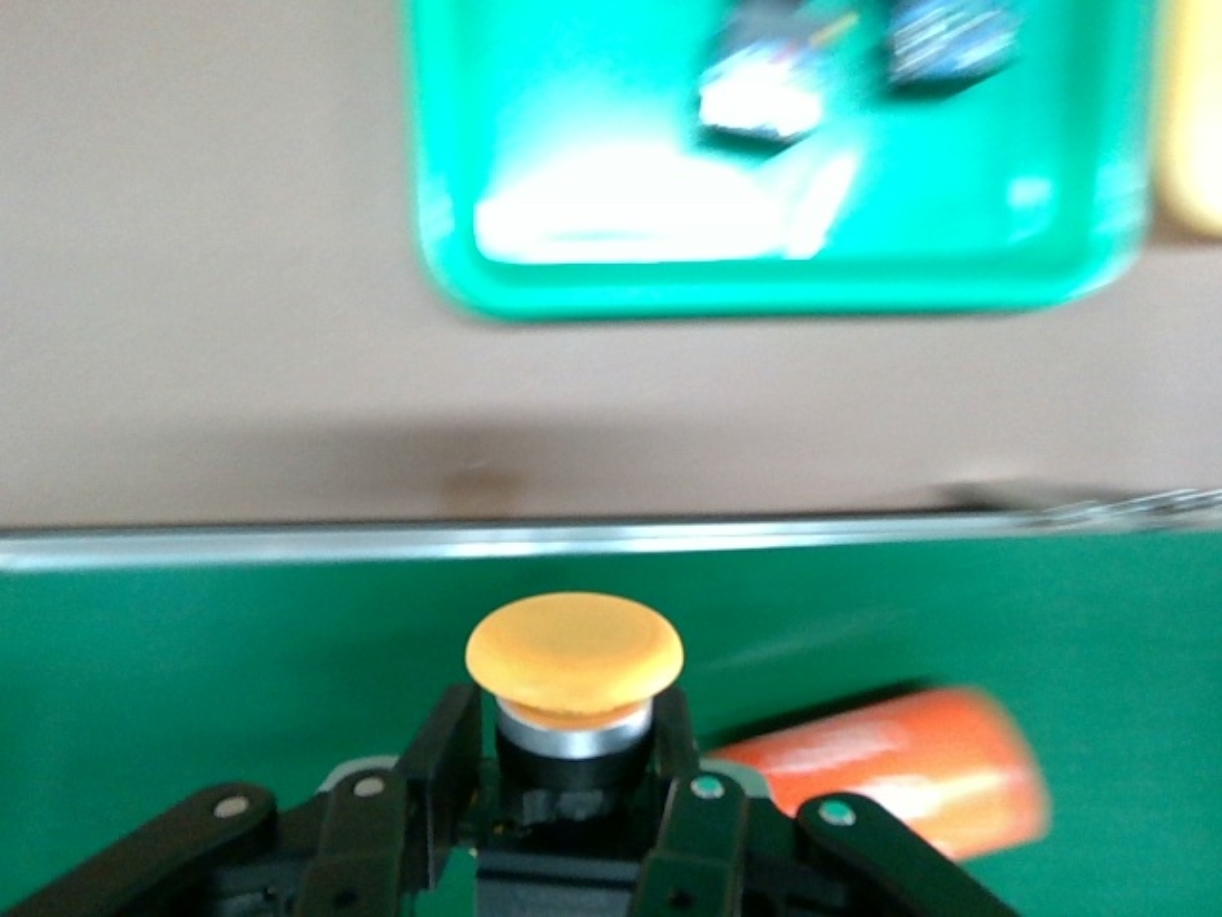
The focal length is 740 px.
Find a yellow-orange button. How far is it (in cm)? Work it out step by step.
Location: (569, 658)
Edge pixels: (466, 661), (682, 661)
Size in the image = 682 - 466 = 216 px
Actual size ~ 3.9 cm
Depth = focal length * actual size / size in the image = 740 * 3.9 / 216 = 13.4 cm
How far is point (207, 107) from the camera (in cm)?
25.6
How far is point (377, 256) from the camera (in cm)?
27.0
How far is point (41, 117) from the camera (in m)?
0.253
